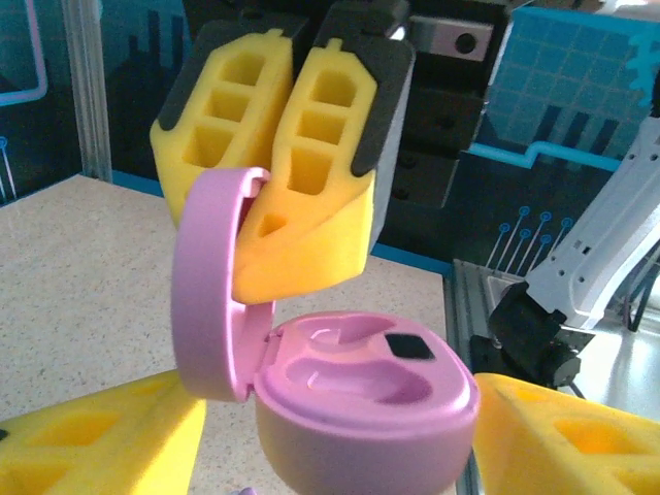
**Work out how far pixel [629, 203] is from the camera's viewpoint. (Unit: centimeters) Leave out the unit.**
33.6

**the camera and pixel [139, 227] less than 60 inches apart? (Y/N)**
Y

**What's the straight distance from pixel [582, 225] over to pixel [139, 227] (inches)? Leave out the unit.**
23.9

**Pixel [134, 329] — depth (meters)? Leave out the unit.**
0.462

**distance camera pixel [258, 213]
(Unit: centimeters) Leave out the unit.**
8.4

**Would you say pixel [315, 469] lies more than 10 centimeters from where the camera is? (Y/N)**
N

